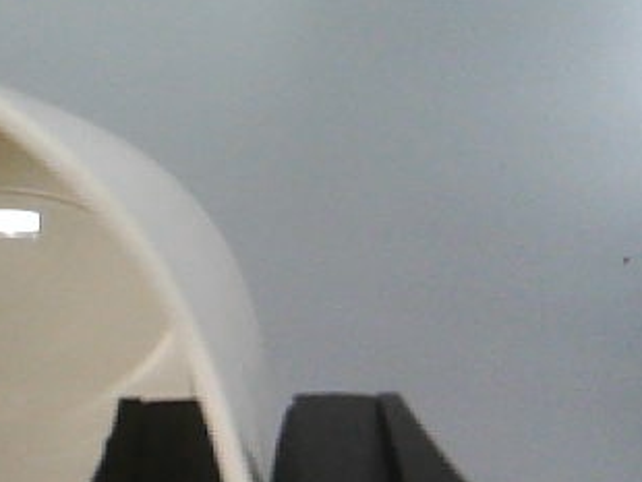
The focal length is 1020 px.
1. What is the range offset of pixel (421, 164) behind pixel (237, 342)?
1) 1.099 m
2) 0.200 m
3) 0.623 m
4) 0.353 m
1
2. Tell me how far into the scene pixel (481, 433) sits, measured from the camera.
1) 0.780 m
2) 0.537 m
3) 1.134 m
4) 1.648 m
3
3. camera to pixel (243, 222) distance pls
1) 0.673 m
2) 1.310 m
2
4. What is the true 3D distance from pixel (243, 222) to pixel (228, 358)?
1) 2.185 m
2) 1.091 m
2
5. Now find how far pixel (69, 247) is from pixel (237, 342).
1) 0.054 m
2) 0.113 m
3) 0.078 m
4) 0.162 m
2
